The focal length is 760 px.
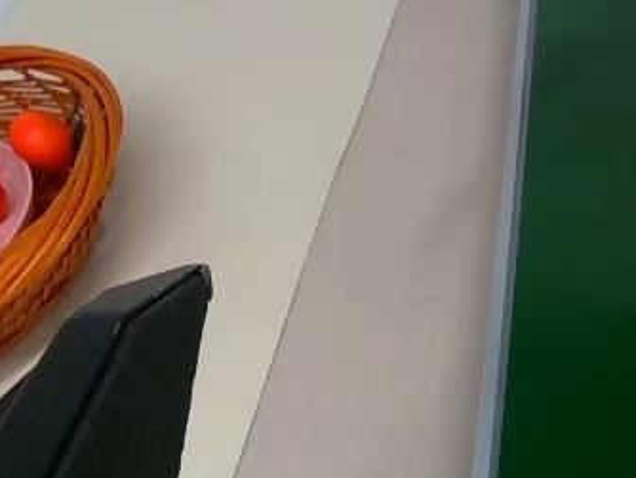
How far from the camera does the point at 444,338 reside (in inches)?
13.58

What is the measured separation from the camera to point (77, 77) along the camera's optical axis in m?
0.466

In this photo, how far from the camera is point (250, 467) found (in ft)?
1.068

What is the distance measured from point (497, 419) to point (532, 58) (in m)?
0.206

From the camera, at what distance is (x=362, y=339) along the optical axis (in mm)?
356

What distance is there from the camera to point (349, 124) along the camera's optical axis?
0.471 m

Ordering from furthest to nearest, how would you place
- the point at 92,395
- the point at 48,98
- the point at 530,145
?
the point at 48,98 > the point at 530,145 > the point at 92,395

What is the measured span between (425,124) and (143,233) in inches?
6.94

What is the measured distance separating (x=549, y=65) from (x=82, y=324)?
33.2 centimetres

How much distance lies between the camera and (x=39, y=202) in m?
0.454

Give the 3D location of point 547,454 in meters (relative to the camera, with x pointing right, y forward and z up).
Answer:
(0.073, 0.233, -0.069)

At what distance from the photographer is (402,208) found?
40.7 cm

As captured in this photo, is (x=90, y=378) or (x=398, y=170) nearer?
(x=90, y=378)

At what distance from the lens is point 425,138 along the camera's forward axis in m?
0.440

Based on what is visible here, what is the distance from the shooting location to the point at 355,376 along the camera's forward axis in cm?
34.3

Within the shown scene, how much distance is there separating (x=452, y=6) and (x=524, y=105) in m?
0.198

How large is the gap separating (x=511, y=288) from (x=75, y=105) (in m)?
0.316

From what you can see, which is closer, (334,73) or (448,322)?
(448,322)

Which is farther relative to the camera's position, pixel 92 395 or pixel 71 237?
pixel 71 237

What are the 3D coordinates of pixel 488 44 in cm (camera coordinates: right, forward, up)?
(11.1, 48.1, 12.7)

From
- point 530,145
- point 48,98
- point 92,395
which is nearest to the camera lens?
point 92,395

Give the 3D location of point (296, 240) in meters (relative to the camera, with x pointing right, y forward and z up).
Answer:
(-0.011, 0.412, -0.001)

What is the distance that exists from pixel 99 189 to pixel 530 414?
0.261 m
